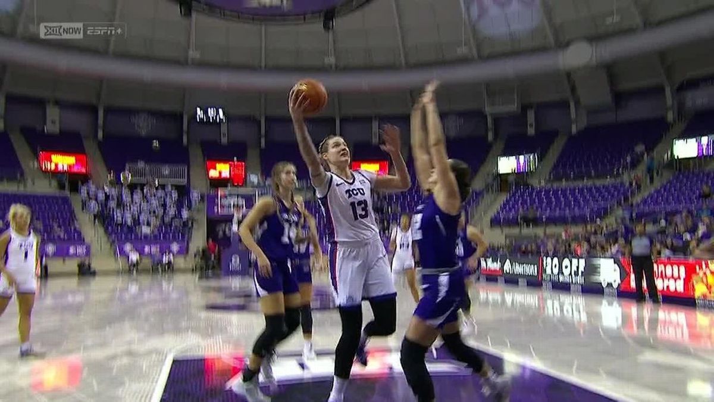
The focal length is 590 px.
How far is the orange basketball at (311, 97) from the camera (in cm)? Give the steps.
Edge pixels: (305, 78), (318, 112)
Actual span ≈ 24.9 cm
Span in the image = sqrt((318 - 305)^2 + (112 - 78)^2) = 36 px
Depth = focal length * actual span / span in the image = 590 * 24.9 / 36 = 408.1 cm
